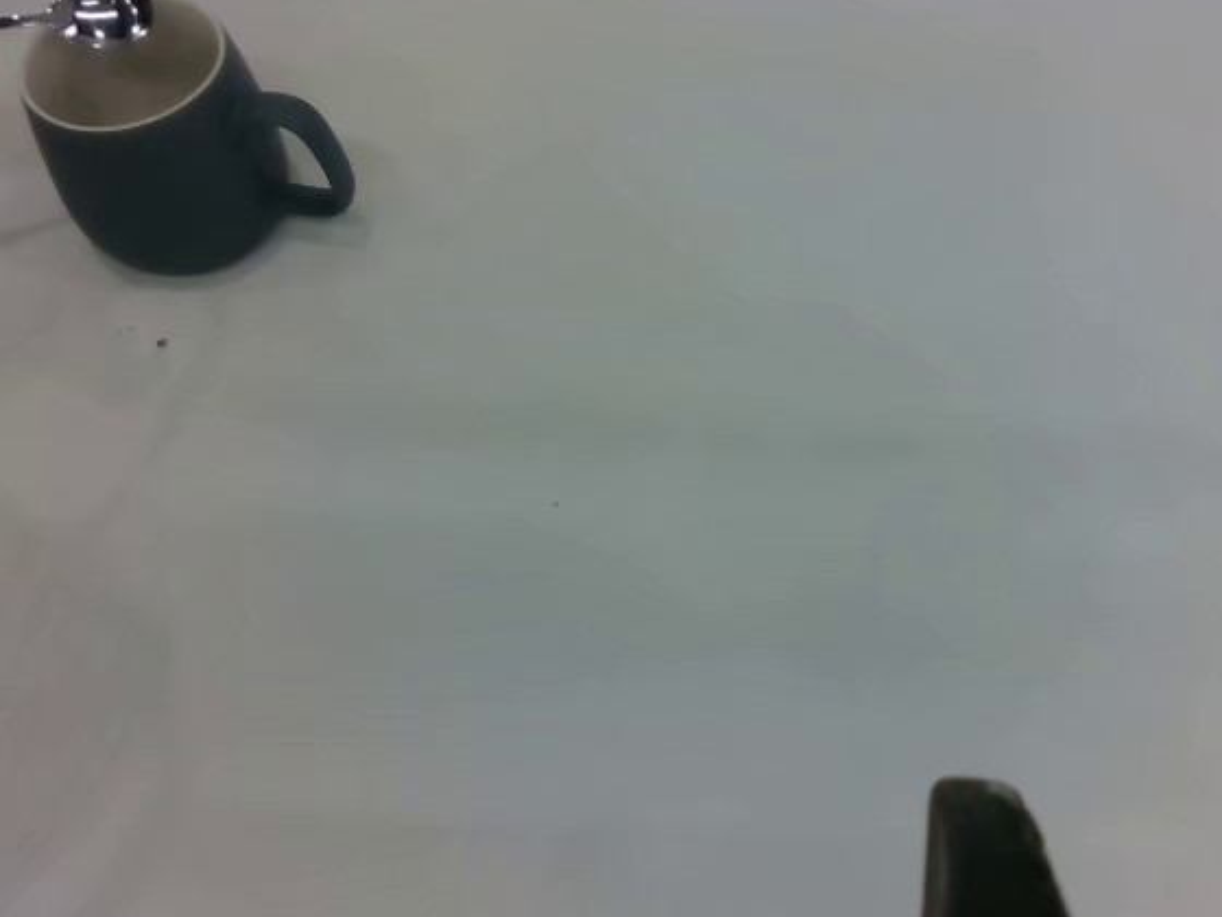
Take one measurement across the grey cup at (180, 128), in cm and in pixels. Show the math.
Physical size ≈ 9.4 cm
Edges: (55, 187), (261, 91)
Size in the image = √((261 − 55)² + (187 − 91)²) = 227 px
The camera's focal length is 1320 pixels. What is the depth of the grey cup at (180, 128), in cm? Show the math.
Depth = focal length × physical size ÷ size in the image = 1320 × 9.4 ÷ 227 = 54.7 cm
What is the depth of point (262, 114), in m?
0.540
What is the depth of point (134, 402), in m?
0.558
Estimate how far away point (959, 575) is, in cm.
51.8
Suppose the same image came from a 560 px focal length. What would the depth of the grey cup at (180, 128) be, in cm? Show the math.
Depth = focal length × physical size ÷ size in the image = 560 × 9.4 ÷ 227 = 23.2 cm
